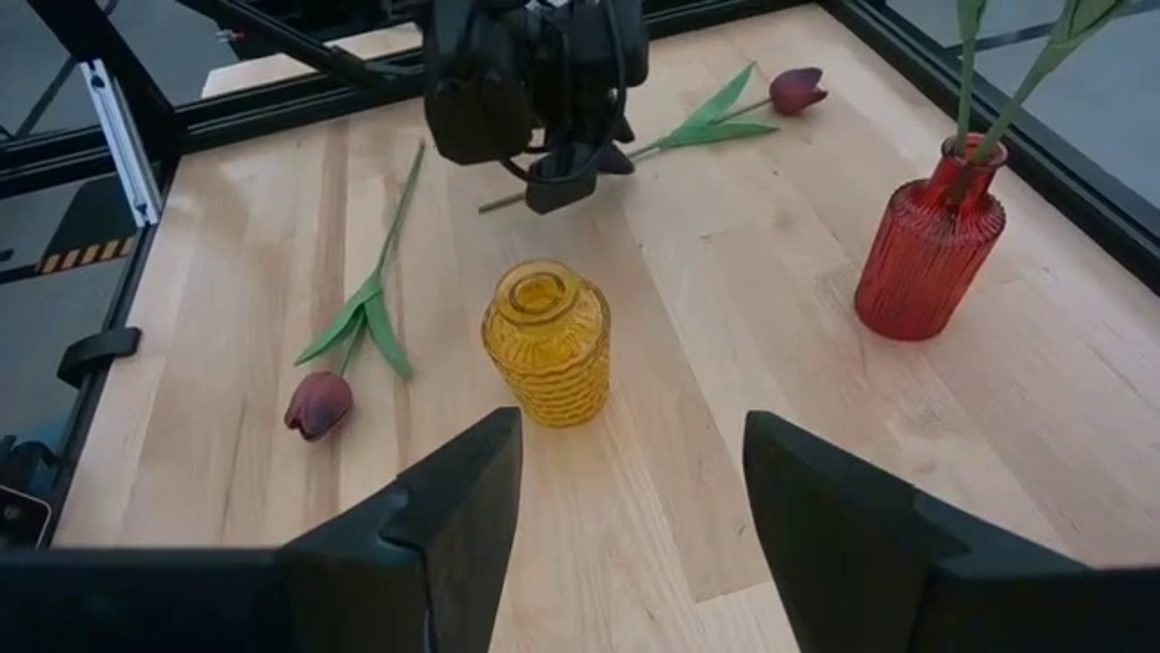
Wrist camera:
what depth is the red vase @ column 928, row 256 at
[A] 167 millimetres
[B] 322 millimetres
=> B
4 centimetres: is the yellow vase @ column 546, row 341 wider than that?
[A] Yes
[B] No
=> A
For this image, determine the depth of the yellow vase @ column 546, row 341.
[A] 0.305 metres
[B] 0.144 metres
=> A
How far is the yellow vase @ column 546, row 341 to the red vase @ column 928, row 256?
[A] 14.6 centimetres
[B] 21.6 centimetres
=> B
